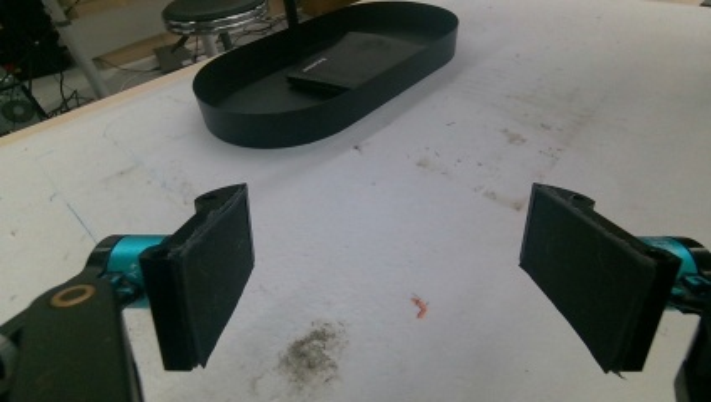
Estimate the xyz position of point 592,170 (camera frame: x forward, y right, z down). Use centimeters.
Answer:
(24.0, 15.9, -2.0)

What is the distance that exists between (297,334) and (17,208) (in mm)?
228

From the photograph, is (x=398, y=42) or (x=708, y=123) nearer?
(x=708, y=123)

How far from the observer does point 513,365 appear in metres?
0.150

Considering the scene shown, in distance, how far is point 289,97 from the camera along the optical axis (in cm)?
33.9

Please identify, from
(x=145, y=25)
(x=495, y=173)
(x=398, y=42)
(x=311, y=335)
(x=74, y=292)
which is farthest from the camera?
(x=145, y=25)

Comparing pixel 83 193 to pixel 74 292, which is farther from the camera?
pixel 83 193

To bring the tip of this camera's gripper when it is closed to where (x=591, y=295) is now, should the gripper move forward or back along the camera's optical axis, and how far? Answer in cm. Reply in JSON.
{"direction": "back", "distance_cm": 3.4}

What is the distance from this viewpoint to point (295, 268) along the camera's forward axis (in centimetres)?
19.5

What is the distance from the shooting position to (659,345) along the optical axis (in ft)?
0.504

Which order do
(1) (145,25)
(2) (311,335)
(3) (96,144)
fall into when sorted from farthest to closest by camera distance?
1. (1) (145,25)
2. (3) (96,144)
3. (2) (311,335)

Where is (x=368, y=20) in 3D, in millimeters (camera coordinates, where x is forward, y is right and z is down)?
(442, 17, -219)

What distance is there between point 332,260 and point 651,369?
14.7 centimetres

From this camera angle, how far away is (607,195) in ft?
0.730

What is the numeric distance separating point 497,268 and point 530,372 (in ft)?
0.175

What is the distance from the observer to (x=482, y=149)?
10.44 inches

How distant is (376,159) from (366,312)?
124mm

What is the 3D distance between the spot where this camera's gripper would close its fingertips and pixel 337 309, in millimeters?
79

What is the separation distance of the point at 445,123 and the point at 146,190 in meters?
0.231

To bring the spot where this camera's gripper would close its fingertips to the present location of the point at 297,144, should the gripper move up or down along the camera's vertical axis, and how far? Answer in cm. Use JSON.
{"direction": "up", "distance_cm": 5.0}

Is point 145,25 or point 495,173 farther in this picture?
point 145,25

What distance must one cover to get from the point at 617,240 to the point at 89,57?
6.641 ft

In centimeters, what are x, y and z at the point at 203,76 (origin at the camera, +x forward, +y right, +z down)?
(32.4, -13.4, -11.1)

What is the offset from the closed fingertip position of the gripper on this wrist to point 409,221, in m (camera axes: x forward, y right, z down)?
(0.105, 0.023, 0.006)

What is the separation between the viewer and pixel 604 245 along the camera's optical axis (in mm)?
74

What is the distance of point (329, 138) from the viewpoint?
0.288 m

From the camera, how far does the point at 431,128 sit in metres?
0.291
